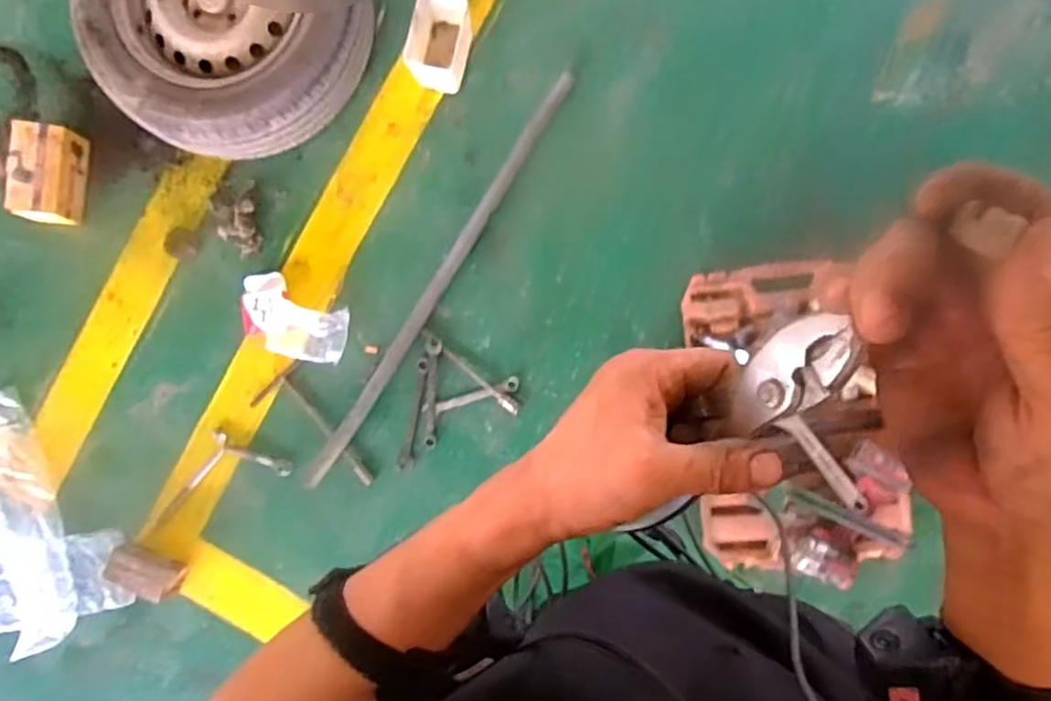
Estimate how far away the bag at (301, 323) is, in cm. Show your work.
Opposite edges: (241, 295), (344, 351)
Physical size ≈ 23.5 cm
Size in the image = √((344 - 241)² + (351 - 295)²) = 117 px
Focal length ≈ 710 px
Depth = focal length · physical size / size in the image = 710 · 23.5 / 117 = 142.6 cm
